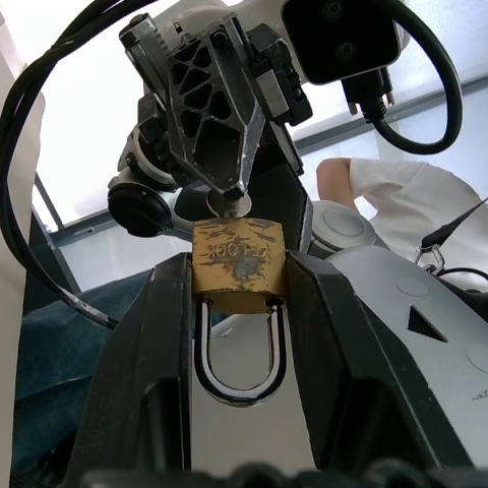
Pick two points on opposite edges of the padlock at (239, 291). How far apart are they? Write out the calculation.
Actual span ≈ 4.3 cm
Endpoints: (238, 218), (241, 405)
Apparent span = sqrt((241 - 238)^2 + (405 - 218)^2) = 187 px
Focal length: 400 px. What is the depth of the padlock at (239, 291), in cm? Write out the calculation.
Distance from the camera = focal length * actual span / apparent span = 400 * 4.3 / 187 = 9.2 cm
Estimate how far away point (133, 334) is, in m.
0.07
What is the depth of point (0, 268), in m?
0.28
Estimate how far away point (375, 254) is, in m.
0.29
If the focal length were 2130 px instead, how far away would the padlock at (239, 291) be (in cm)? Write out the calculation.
Distance from the camera = focal length * actual span / apparent span = 2130 * 4.3 / 187 = 49.0 cm
